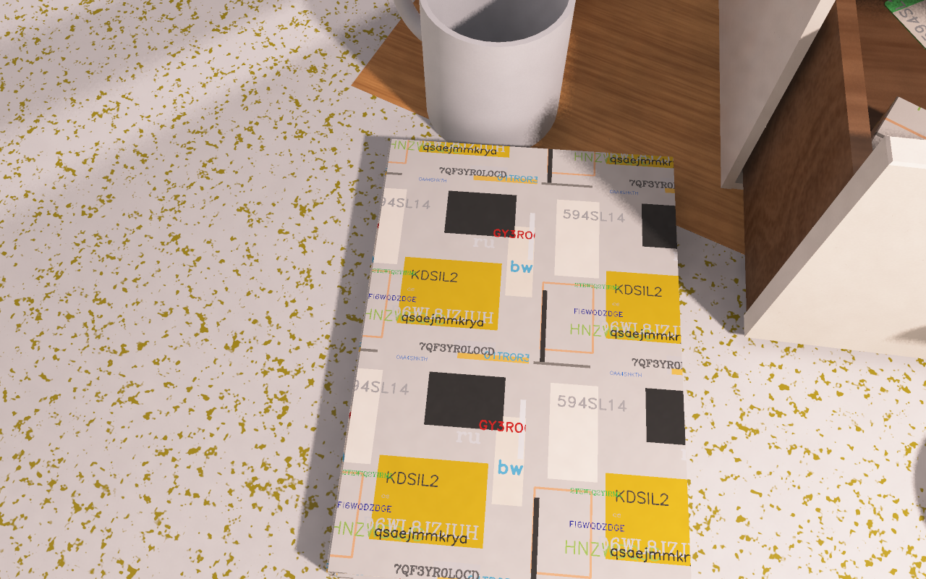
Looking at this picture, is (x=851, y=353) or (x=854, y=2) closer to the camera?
(x=854, y=2)

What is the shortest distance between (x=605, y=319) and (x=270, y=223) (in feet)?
0.62

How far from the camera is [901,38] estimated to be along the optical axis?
475 millimetres

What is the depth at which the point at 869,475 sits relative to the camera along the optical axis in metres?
0.37

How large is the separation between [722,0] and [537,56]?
179 millimetres

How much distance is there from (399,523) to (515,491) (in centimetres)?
5.2

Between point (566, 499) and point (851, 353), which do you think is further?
point (851, 353)

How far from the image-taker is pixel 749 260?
1.330ft

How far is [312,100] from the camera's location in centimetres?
46.7

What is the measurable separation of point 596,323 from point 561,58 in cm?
13.8

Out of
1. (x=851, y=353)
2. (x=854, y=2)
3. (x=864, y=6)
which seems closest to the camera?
(x=854, y=2)

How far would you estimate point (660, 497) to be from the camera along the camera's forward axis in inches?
13.54

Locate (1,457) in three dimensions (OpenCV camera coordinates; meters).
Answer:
(-0.220, 0.080, 0.374)

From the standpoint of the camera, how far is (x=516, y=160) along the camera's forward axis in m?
0.42

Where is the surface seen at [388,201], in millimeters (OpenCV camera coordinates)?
(-39, -46, 411)

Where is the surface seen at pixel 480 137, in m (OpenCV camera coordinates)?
(0.009, -0.084, 0.434)

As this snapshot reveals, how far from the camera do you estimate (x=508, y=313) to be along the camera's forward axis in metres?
0.38

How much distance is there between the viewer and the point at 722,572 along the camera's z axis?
350 mm

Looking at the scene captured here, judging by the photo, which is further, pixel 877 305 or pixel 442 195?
pixel 442 195

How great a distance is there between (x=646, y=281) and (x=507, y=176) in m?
0.09

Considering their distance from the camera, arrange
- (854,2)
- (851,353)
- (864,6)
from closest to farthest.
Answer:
(854,2) → (851,353) → (864,6)

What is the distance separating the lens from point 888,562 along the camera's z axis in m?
0.35

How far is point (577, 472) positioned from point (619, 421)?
0.103 feet
